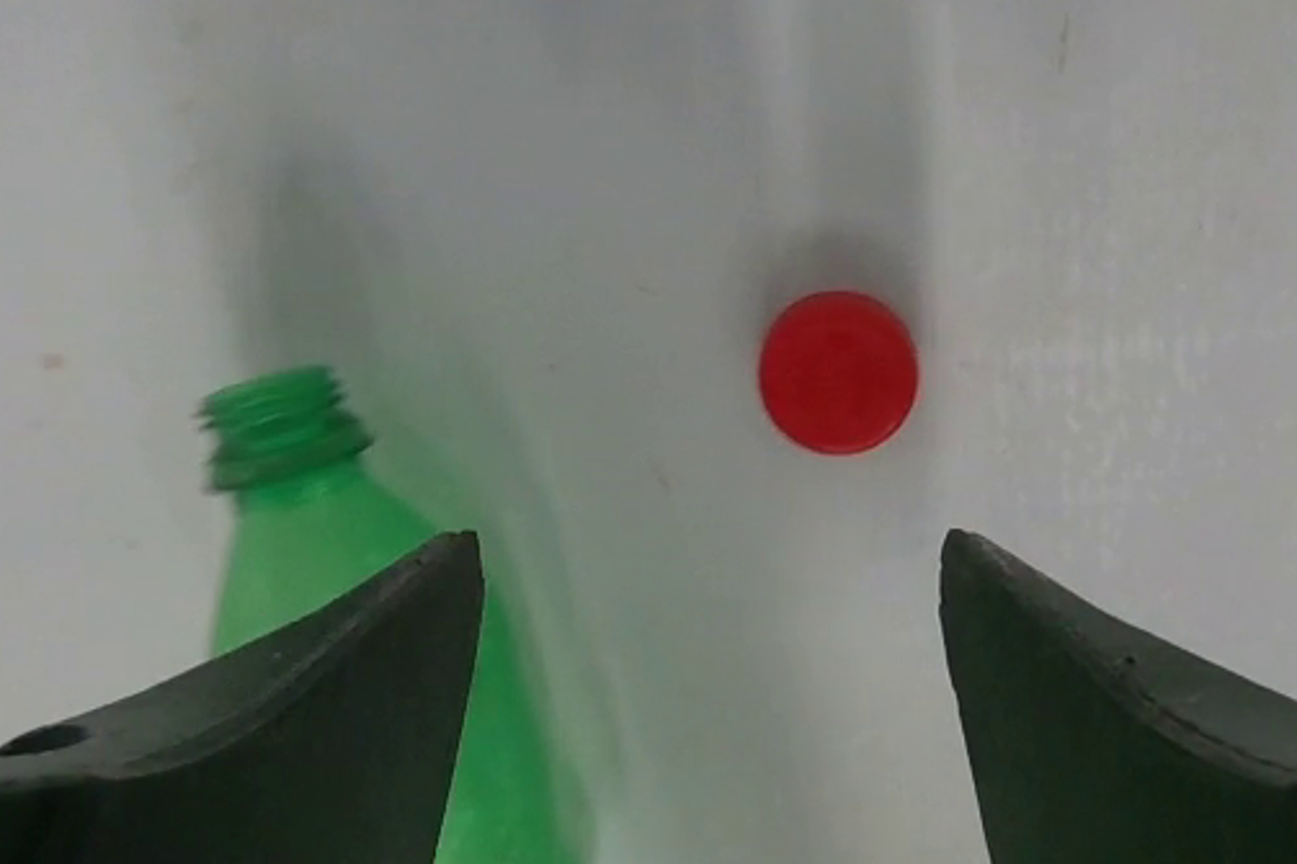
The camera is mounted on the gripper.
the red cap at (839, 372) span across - 0.03 meters.
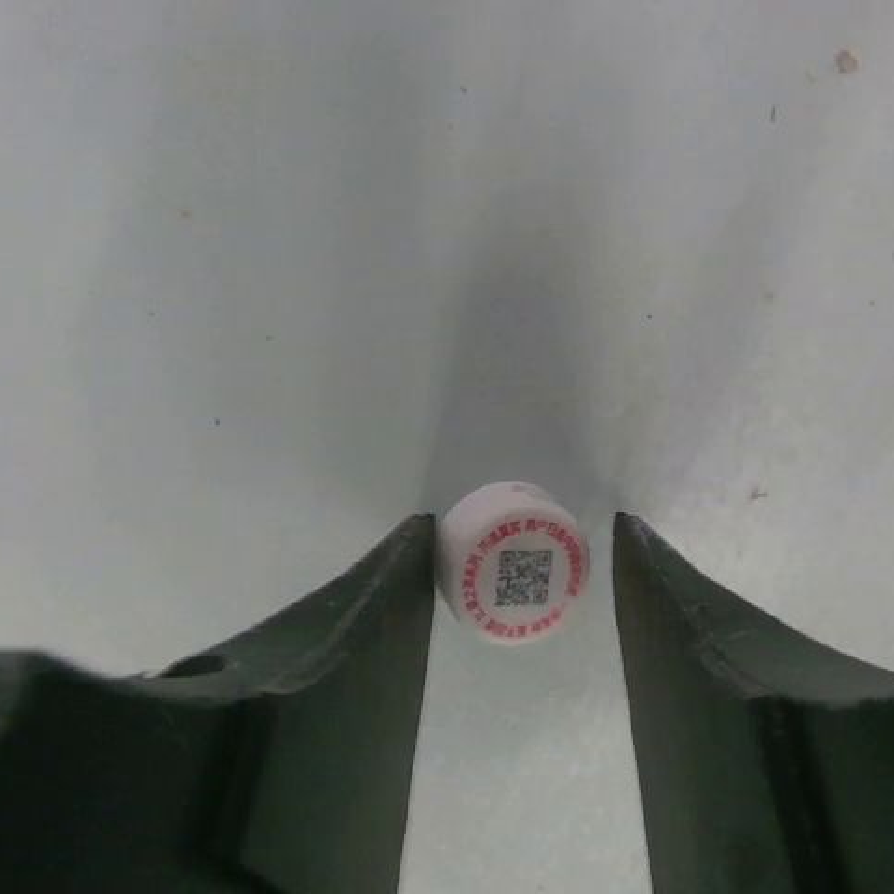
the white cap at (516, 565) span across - 0.03 meters.
